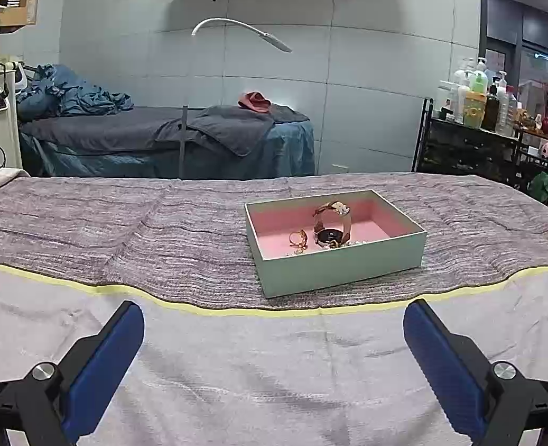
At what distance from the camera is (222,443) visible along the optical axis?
178 millimetres

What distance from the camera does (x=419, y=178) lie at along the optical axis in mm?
659

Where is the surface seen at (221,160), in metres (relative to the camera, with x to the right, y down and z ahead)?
(-0.171, -0.203, 1.041)

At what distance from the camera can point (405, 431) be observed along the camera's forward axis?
0.580 feet

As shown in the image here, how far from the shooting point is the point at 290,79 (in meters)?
1.541

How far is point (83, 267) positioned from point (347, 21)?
60.42 inches

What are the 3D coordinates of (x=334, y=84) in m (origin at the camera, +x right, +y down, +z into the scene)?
(0.297, -0.673, 1.472)

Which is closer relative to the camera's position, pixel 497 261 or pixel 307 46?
pixel 497 261

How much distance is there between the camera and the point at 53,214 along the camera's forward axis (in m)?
0.458

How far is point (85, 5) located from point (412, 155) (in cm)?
259.6

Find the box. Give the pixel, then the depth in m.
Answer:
(342, 270), 0.346 m

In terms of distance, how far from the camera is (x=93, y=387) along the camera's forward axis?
6.9cm

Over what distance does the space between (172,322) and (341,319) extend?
162mm

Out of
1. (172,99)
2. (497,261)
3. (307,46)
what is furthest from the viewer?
(172,99)

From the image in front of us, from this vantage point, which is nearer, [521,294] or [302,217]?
[521,294]

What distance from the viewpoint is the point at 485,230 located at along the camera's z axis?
17.35 inches

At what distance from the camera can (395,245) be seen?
0.349 meters

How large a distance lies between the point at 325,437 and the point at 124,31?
7.885ft
